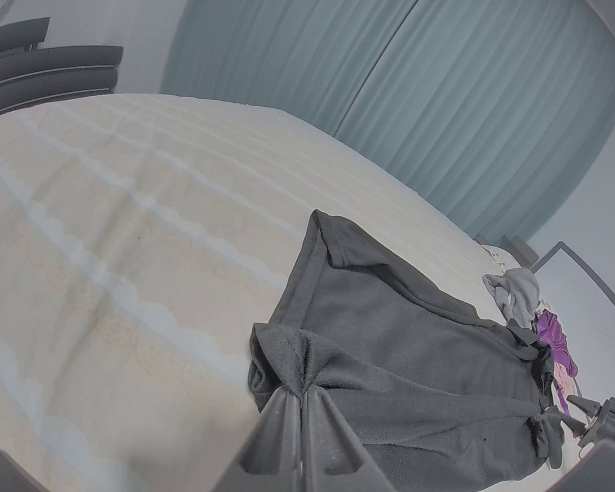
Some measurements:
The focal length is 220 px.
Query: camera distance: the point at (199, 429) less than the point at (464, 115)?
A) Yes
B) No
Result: A
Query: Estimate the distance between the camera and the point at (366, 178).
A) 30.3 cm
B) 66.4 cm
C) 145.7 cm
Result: B
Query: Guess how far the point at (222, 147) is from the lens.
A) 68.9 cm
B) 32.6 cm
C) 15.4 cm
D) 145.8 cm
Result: B
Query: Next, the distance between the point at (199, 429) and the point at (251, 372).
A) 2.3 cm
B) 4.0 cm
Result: B
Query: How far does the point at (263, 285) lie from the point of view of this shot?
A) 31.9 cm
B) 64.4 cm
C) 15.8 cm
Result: C
